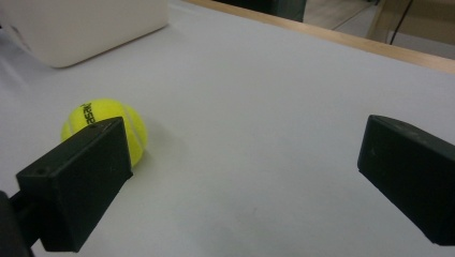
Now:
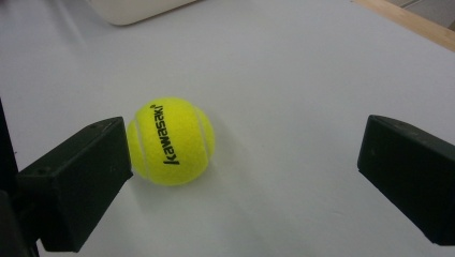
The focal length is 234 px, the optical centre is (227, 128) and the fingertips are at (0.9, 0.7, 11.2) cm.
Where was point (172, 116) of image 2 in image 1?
[99, 107]
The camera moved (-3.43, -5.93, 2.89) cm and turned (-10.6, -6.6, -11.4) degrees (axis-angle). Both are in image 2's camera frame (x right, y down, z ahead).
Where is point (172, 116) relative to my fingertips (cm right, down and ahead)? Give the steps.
Match in image 1: (99, 107)
Lens distortion: small
With the camera's turn undone = (99, 107) rotated by (10.6, 6.6, 11.4) degrees = (138, 42)
Shift in y = 42 - 116 = -74 px
Pixels from centre = 42 - 128 = -86 px
Depth = (focal length · move down - pixels from centre · move ahead) / shift = (234 · (-5.93) - (-86) · 2.89) / (-74) = (-1387.62 - (-248.54)) / (-74) = -1139.08 / (-74) = 15.4 cm
Right of the camera = (x - centre x) · depth / focal length = (172 - 227) · 15.4 / 234 = -3.6 cm
Down from the camera = (y - centre y) · depth / focal length = (116 - 128) · 15.4 / 234 = -0.8 cm
From the fingertips = (right, down, depth) - fingertips = (-3.6, -0.8, 15.4) - (0.9, 0.7, 11.2) = (-4.5, -1.5, 4.2) cm
Between the fingers? no
